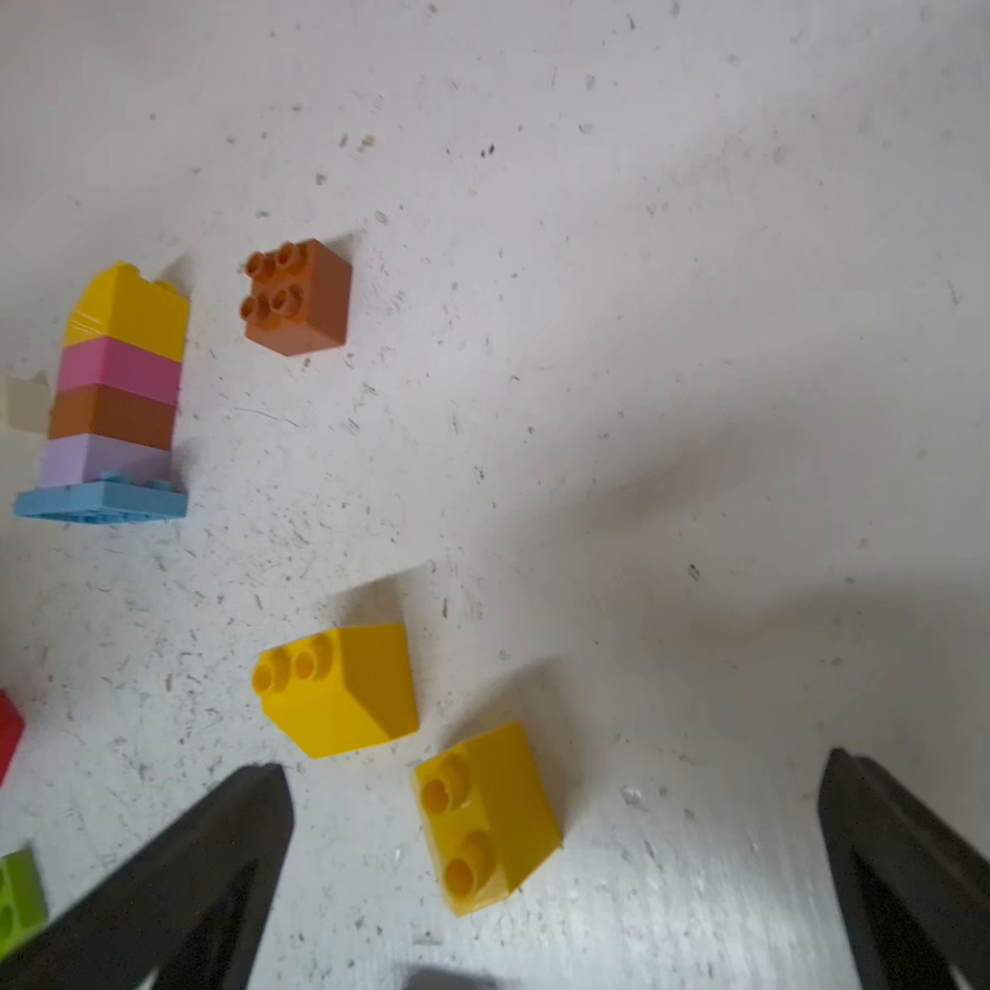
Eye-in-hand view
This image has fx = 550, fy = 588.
wrist-cam fingertip alignment to the yellow sloped plastic brick (m; positive means right and down) ... [-0.014, 0.034]
forward reach from fingertips to the yellow sloped plastic brick (m) ... 0.019
